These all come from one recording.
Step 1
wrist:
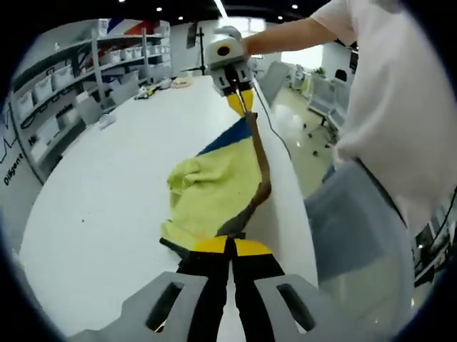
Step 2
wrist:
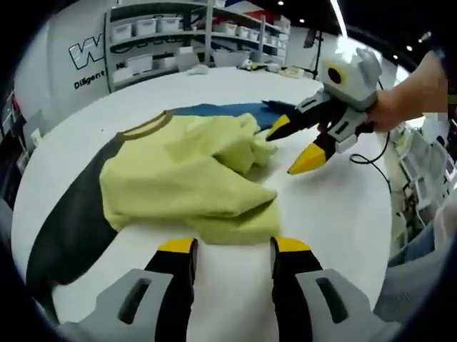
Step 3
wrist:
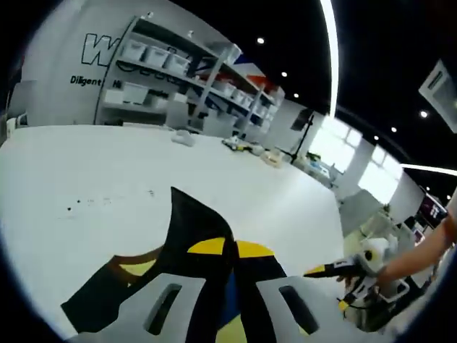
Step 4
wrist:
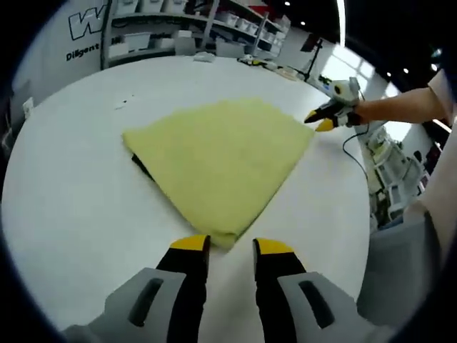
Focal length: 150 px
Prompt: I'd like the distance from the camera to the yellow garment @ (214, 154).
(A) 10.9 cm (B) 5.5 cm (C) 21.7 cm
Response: C

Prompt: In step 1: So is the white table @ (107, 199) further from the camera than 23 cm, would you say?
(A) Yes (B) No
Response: A

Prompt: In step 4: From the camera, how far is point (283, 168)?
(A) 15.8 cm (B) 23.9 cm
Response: B

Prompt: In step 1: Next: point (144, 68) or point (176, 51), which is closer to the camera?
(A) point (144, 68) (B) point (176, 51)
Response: A

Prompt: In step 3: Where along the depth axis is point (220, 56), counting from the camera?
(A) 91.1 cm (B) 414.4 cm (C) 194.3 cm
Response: C

